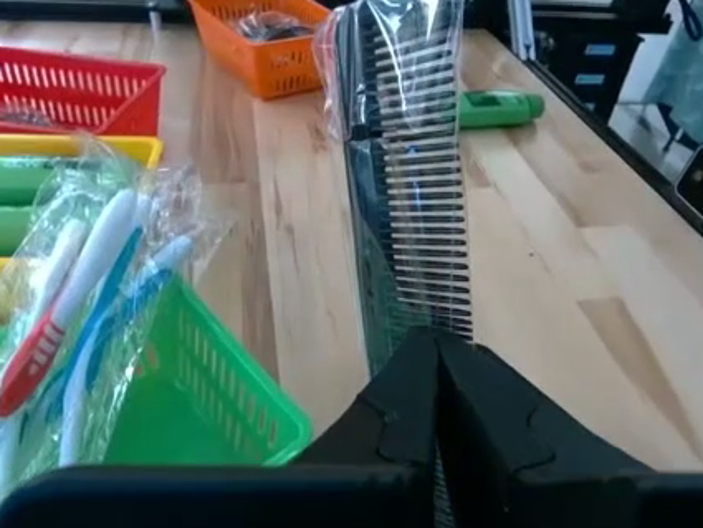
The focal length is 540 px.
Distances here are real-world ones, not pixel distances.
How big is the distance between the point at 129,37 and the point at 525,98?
531 millimetres

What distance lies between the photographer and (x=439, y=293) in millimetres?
108

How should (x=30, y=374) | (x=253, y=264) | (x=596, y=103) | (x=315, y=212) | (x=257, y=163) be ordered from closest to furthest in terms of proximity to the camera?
(x=30, y=374) → (x=253, y=264) → (x=315, y=212) → (x=257, y=163) → (x=596, y=103)

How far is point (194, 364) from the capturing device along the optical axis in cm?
27.7

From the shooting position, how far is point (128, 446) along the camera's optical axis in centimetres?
26.8

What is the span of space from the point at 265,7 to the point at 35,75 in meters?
0.315

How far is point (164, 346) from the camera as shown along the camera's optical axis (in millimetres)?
293

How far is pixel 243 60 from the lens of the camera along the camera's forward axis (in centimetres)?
58.7

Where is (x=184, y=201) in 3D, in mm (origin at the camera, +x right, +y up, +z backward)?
(-83, 31, -272)

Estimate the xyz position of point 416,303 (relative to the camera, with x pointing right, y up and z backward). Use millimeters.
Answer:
(13, -8, -110)

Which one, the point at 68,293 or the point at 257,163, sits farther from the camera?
the point at 257,163

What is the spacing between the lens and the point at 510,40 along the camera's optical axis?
0.800 metres

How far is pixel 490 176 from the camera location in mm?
513

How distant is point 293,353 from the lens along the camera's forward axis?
32.2 centimetres

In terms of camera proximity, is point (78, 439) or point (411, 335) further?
point (78, 439)

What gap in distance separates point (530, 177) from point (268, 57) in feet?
0.957

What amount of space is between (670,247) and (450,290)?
412mm

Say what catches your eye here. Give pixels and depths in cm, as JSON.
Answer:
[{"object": "wrapped comb", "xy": [404, 168], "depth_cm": 11.0}]
